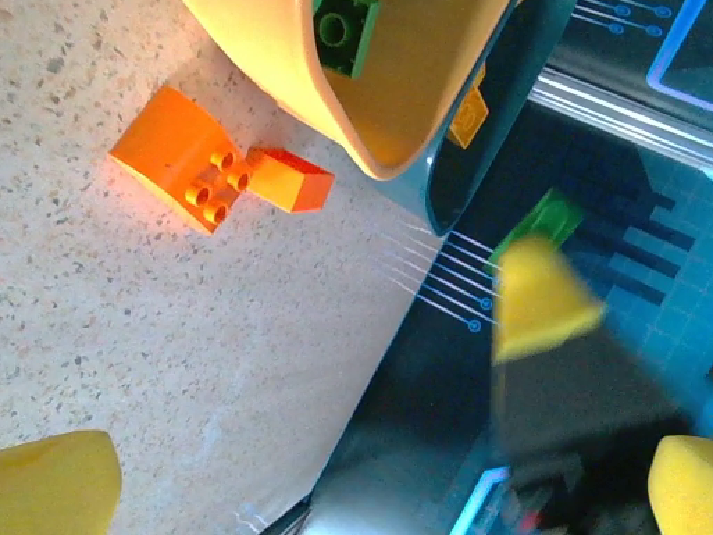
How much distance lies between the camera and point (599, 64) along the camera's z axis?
697 mm

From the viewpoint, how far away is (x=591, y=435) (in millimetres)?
172

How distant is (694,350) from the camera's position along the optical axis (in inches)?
27.96

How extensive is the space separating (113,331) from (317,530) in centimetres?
70.5

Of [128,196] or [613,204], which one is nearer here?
[128,196]

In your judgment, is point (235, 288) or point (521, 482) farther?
point (235, 288)

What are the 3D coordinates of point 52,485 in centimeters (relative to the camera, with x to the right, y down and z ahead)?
(-4.4, 3.1, 7.9)

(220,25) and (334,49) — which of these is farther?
(334,49)

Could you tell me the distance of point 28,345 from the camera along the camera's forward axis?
0.193 metres

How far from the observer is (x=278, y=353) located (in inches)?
16.11

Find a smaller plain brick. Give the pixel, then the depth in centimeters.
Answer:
(288, 179), 24.6 centimeters

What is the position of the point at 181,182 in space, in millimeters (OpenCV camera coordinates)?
(-62, -30, 192)

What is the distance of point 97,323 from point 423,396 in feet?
2.107

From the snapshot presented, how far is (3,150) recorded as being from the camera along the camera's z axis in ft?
0.496

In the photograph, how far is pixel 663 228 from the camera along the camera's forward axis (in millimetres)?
738

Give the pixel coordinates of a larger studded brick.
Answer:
(189, 173)

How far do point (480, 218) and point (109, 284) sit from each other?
2.190 feet

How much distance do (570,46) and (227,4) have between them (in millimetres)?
667

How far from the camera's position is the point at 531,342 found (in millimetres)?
176
